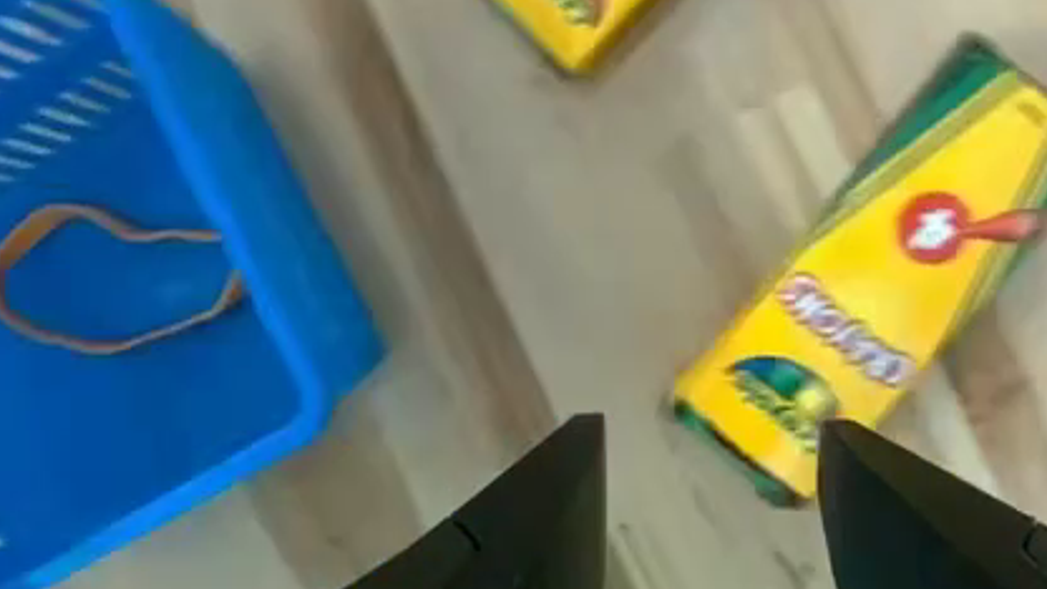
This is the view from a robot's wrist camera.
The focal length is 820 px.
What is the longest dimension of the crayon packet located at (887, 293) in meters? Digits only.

0.098

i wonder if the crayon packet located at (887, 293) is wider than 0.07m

no

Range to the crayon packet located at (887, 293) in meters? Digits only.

0.171

